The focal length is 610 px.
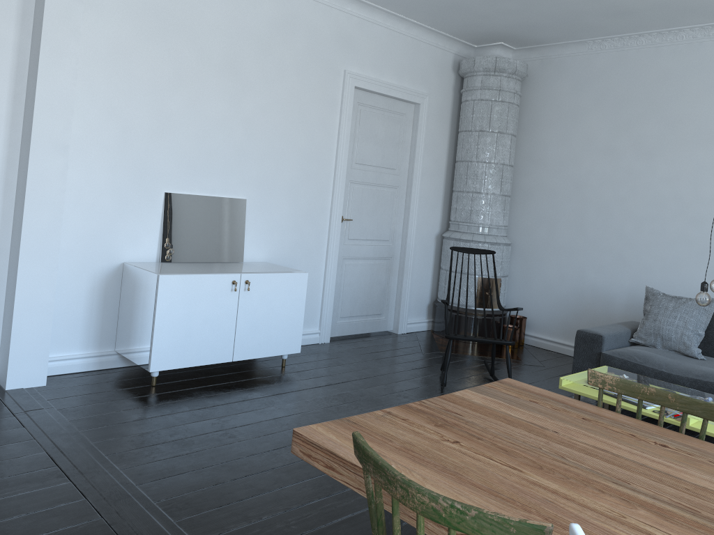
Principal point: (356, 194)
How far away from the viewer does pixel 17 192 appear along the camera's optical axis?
3.74 m

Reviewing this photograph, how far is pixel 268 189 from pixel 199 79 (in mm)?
1047

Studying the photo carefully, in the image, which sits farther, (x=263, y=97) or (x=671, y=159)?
(x=671, y=159)

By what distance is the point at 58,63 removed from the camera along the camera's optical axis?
12.1ft

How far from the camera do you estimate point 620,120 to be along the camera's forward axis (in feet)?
19.1

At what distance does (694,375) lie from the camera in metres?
4.18

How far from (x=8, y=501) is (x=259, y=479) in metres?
1.01

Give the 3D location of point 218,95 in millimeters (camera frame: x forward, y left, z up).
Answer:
(4683, 1056, 753)

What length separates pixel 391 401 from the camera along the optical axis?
13.5 feet

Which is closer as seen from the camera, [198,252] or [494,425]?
[494,425]

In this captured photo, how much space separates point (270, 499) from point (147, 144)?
2605 mm

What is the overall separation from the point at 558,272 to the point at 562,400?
14.1ft

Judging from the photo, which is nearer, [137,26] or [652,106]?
[137,26]

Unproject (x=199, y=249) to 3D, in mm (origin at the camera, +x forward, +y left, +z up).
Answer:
(4604, 1179, -410)

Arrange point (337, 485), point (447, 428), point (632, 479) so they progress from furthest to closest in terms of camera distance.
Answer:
1. point (337, 485)
2. point (447, 428)
3. point (632, 479)

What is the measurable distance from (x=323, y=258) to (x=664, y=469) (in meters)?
4.08

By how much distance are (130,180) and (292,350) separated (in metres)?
1.71

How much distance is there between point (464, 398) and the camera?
2002 millimetres

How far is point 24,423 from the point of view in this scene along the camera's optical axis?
317cm

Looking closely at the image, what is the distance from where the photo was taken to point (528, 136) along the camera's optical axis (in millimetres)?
6527

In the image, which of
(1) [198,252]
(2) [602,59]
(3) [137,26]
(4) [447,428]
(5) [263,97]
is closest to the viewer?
(4) [447,428]

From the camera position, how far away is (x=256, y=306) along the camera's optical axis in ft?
14.3

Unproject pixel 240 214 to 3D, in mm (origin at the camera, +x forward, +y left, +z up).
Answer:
(4860, 919, -163)
